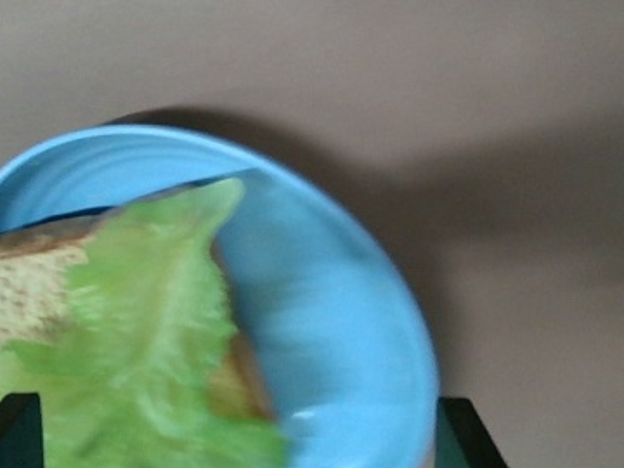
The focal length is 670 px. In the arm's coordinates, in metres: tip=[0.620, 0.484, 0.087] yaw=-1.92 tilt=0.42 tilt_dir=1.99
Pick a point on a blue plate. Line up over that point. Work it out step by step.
Blue plate: at (340, 305)
Spot straight below the gripper: (328, 250)
Offset right in the picture ≈ 0.005 m
Offset up in the picture ≈ -0.023 m
Picture right, in the arm's axes = (cos(yaw), sin(yaw)) = (cos(-1.92), sin(-1.92)) = (-0.342, -0.940)
Picture up, in the arm's axes = (-sin(yaw), cos(yaw)) = (0.940, -0.342)
Move = offset right × picture right + offset up × picture up = 0.005 × (-0.342, -0.940) + (-0.023) × (0.940, -0.342) = (-0.023, 0.003) m
New position = tip + move = (0.620, 0.484) + (-0.023, 0.003) = (0.597, 0.487) m
Length of the move = √((-0.023)² + 0.003²) = 0.023 m
Lined up to begin with (within 0.02 m)? 0.023 ≥ 0.02, so no
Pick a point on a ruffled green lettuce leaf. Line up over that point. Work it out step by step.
Ruffled green lettuce leaf: at (139, 383)
Spot straight below the gripper: (328, 250)
Offset right in the picture ≈ -0.058 m
Offset up in the picture ≈ -0.042 m
Picture right, in the arm's axes = (cos(yaw), sin(yaw)) = (cos(-1.92), sin(-1.92)) = (-0.342, -0.940)
Picture up, in the arm's axes = (-sin(yaw), cos(yaw)) = (0.940, -0.342)
Move = offset right × picture right + offset up × picture up = -0.058 × (-0.342, -0.940) + (-0.042) × (0.940, -0.342) = (-0.020, 0.069) m
New position = tip + move = (0.620, 0.484) + (-0.020, 0.069) = (0.600, 0.553) m
Length of the move = √((-0.020)² + 0.069²) = 0.072 m
Lined up to begin with (within 0.02 m)? 0.072 ≥ 0.02, so no
